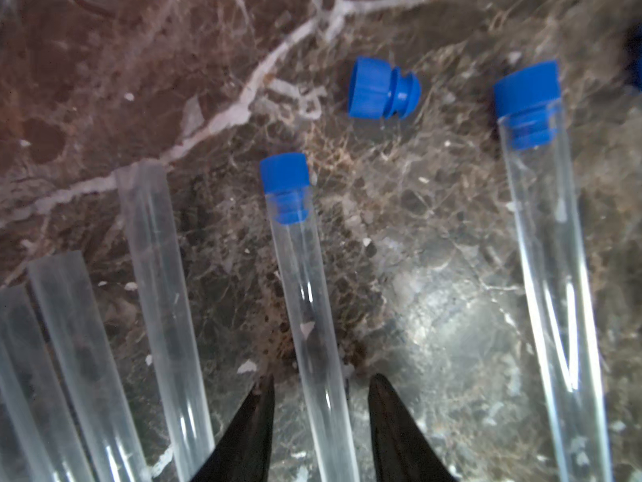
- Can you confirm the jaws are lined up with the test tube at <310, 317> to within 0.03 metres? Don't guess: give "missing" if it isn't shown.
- Yep.
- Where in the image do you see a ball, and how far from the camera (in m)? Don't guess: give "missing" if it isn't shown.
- missing
